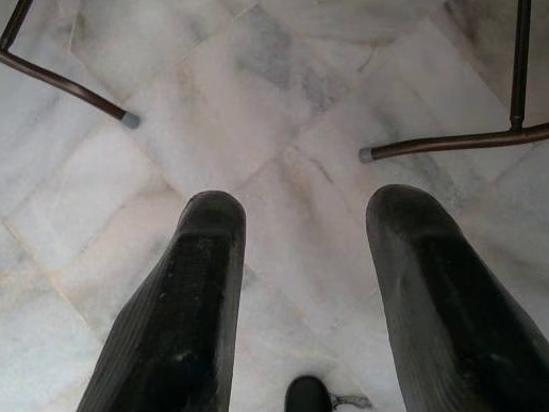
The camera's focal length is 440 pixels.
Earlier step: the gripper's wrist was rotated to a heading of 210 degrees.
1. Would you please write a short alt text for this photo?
View from a gripper with two dark fingers pointing over a pale marble-look floor, with parts of metal furniture legs near the top corners.
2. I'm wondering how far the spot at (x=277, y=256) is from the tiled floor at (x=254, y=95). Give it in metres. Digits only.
0.306
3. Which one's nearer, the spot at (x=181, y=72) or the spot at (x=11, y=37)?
spot at (x=11, y=37)
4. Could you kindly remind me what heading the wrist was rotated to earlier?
210 degrees
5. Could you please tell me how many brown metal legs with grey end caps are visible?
Two brown metal legs with grey end caps are visible.
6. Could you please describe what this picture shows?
Two black gripper fingers reach over a whitish tiled floor with grey and pinkish veining, with thin brown metal legs at the upper left and right and a small dark rounded object at the bottom.
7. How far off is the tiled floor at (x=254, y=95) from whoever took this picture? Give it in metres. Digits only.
0.807
